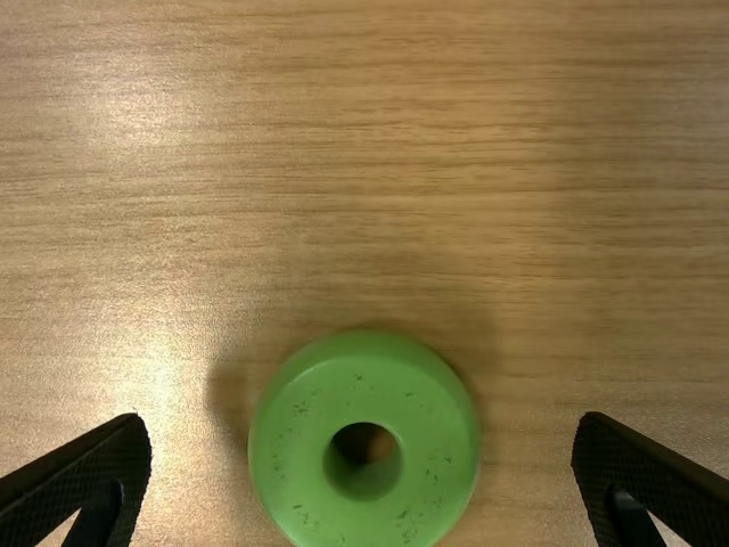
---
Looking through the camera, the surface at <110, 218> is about 11.3 cm away.
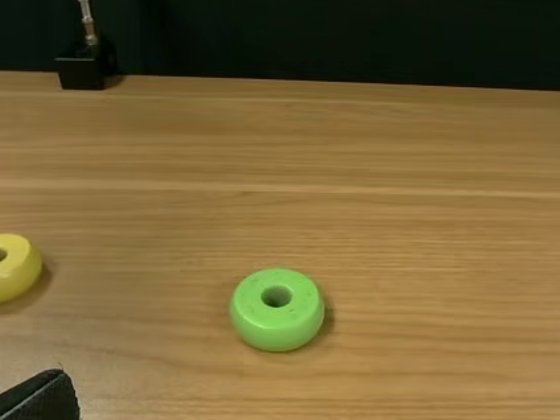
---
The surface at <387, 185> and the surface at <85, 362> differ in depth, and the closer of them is the surface at <85, 362>.
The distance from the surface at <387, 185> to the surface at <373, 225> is 5.8 cm.
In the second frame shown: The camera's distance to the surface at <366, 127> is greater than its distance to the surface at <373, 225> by 12.7 cm.
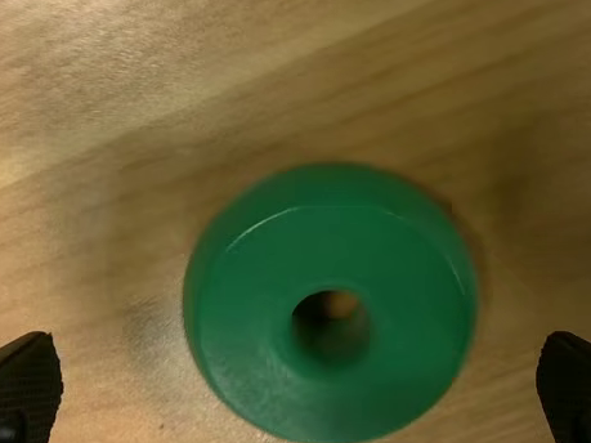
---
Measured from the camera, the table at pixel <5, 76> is 9.8 cm away.
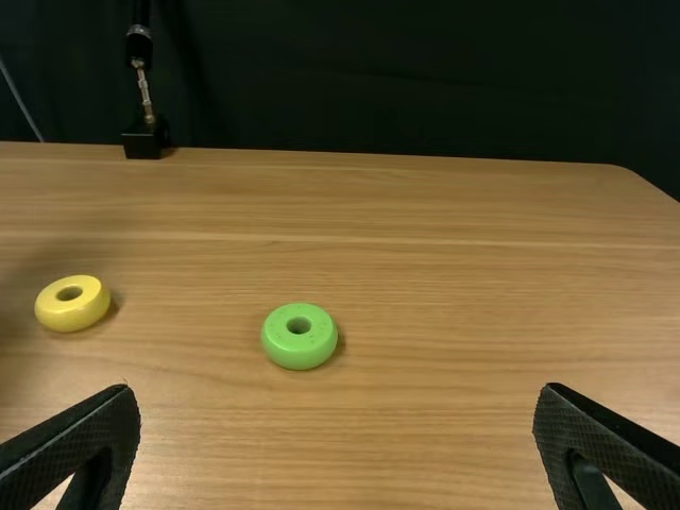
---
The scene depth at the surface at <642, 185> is 55.7 cm.
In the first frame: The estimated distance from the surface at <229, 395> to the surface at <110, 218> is 5.5 cm.
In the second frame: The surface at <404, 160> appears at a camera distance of 45.1 cm.
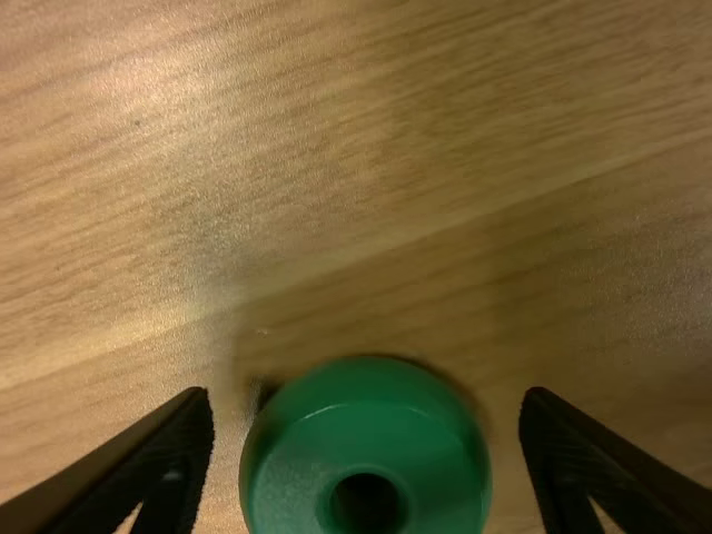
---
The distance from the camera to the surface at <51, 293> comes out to 10.3 cm.
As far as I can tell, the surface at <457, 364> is 10.7 cm from the camera.
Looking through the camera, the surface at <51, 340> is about 10.5 cm away.
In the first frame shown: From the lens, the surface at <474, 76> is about 11.0 cm away.
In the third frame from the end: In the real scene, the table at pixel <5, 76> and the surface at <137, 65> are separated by 2.7 cm, point to point.
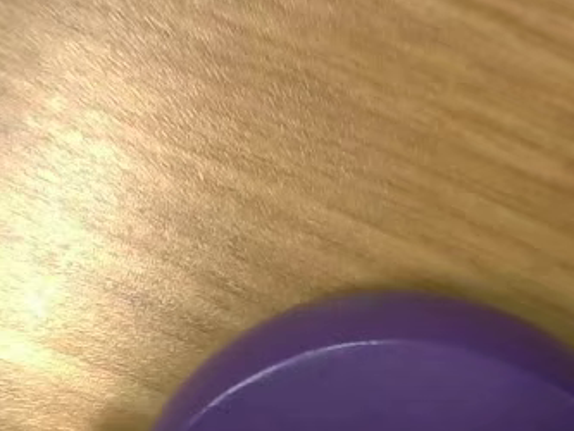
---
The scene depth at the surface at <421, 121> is 9.3 cm.
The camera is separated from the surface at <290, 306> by 9.9 cm.
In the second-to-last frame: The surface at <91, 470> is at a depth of 6.1 cm.
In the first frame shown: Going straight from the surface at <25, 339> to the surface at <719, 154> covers 18.5 cm.
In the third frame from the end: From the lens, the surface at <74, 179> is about 49.6 cm away.
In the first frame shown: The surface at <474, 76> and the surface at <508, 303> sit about 5.8 cm from each other.
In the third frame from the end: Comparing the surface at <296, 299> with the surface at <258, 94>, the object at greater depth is the surface at <258, 94>.
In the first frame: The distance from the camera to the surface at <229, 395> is 11.5 cm.
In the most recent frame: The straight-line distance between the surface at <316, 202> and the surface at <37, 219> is 4.2 cm.
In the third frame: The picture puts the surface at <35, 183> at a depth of 10.5 cm.
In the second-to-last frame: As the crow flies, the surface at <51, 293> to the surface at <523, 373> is 11.6 cm.
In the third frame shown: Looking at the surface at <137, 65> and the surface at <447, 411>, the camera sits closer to the surface at <137, 65>.
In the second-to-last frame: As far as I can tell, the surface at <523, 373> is 10.7 cm from the camera.
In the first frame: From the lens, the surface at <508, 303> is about 11.3 cm away.
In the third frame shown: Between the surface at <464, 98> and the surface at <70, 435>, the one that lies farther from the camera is the surface at <70, 435>.
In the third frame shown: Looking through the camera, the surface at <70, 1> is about 9.3 cm away.
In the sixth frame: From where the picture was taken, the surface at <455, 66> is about 9.1 cm away.
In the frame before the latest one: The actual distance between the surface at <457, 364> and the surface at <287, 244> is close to 5.0 cm.
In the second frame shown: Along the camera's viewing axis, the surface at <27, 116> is 51.7 cm out.
